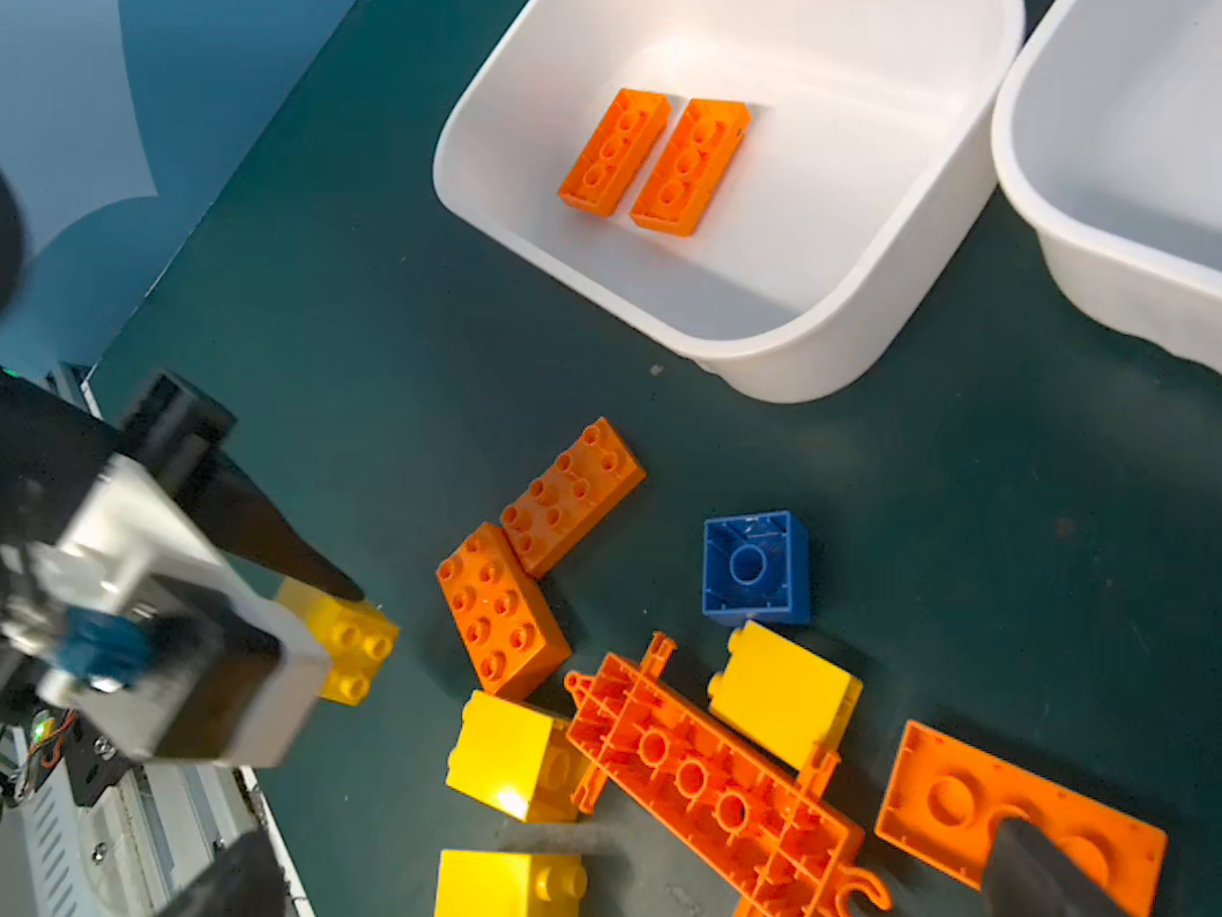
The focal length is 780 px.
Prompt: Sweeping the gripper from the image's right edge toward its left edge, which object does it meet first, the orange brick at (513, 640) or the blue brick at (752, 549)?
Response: The blue brick.

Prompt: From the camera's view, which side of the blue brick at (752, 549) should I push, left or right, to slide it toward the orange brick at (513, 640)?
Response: Right.

